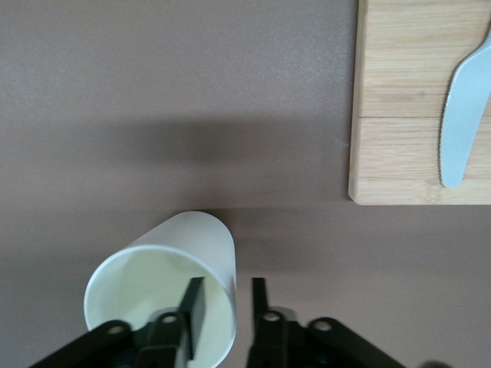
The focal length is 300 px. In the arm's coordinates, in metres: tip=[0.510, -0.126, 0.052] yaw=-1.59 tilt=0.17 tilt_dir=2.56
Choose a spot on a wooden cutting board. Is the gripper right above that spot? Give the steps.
Wooden cutting board: pixel (422, 100)
Going straight down, the gripper lands at: (234, 264)
Error right in the picture ≈ 0.110 m
Error up in the picture ≈ 0.103 m
Picture right, in the arm's axes = (cos(yaw), sin(yaw)) = (cos(-1.59), sin(-1.59)) = (-0.019, -1.000)
Picture up, in the arm's axes = (-sin(yaw), cos(yaw)) = (1.000, -0.019)
Move = error right · picture right + error up · picture up = 0.110 · (-0.019, -1.000) + 0.103 · (1.000, -0.019) = (0.101, -0.112) m
Target = tip + move = (0.510, -0.126) + (0.101, -0.112) = (0.611, -0.238) m
Distance to move = √(0.101² + (-0.112)²) = 0.151 m
Lined up (within 0.02 m)? 0.151 ≥ 0.02, so no
